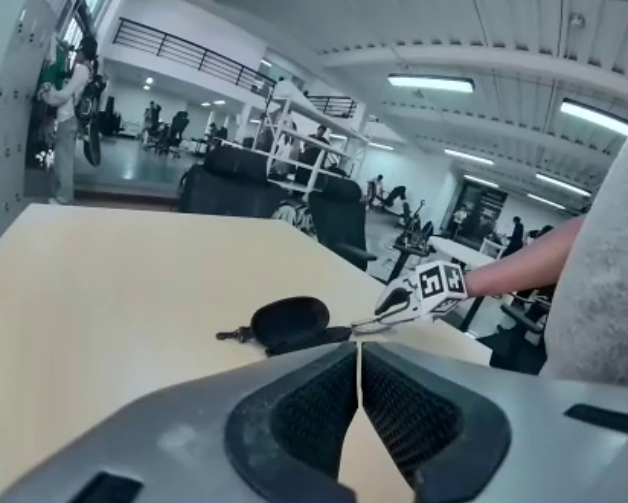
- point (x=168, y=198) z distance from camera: 2.57 m.
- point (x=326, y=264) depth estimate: 0.78 m.
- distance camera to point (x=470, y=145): 3.63 m.
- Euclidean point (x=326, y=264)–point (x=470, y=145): 4.70 m.
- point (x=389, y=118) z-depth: 3.95 m.
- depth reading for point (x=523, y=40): 1.00 m.
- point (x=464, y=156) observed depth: 3.74 m.
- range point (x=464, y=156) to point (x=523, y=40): 2.99 m.
